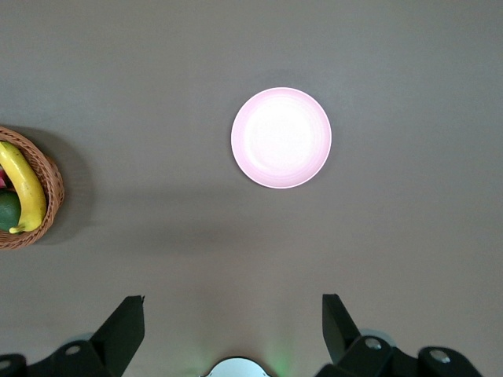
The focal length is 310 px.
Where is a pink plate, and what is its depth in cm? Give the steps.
Pixel: (281, 133)
Opposite edges: (281, 87), (281, 188)
Apparent size = 188 - 87 = 101 px
Real size ≈ 19.6 cm
Depth = focal length × real size / apparent size = 310 × 19.6 / 101 = 60.2 cm
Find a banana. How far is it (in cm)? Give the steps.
Pixel: (14, 164)
Opposite edges: (18, 149), (29, 231)
Apparent size = √((29 - 18)² + (231 - 149)²) = 83 px
Real size ≈ 16.1 cm
Depth = focal length × real size / apparent size = 310 × 16.1 / 83 = 60.1 cm
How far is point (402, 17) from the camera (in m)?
0.575
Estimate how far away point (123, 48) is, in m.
0.593
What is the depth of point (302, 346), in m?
0.699
